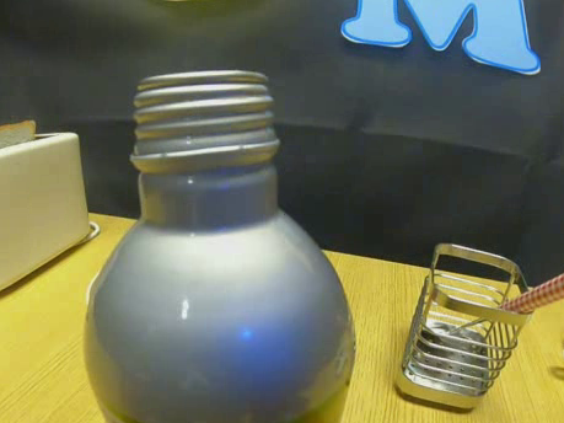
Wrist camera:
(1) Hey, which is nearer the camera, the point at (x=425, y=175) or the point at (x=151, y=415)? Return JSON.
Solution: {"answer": "point at (x=151, y=415)"}
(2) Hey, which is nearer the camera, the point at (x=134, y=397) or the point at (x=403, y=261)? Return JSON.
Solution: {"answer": "point at (x=134, y=397)"}
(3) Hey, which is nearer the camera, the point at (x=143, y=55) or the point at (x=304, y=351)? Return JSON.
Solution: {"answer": "point at (x=304, y=351)"}
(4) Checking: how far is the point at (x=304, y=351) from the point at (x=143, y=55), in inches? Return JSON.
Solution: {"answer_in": 27.7}
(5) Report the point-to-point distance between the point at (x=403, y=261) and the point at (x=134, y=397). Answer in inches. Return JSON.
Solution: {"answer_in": 22.8}
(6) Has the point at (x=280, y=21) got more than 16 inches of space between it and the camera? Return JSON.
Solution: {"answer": true}
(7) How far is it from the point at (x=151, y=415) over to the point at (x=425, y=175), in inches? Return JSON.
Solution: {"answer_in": 22.1}
